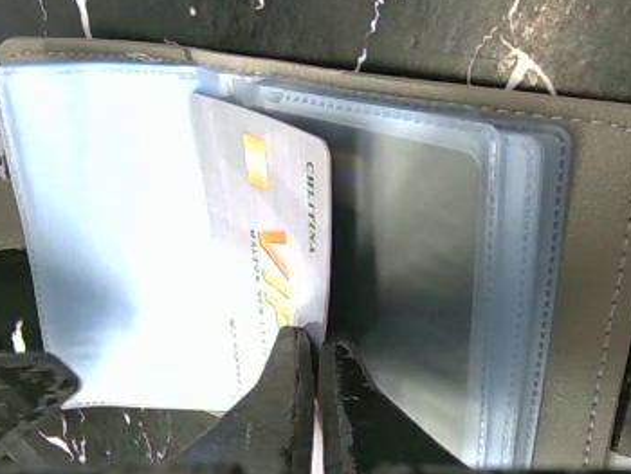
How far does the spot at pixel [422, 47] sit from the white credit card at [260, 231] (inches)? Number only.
2.1
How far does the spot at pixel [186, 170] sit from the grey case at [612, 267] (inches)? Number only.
3.8
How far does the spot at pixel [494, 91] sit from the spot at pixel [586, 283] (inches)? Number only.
1.4
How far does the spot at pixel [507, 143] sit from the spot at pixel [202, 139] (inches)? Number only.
3.0
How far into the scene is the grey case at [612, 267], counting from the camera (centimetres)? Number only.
11.6
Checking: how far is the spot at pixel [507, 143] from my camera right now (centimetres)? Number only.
11.1
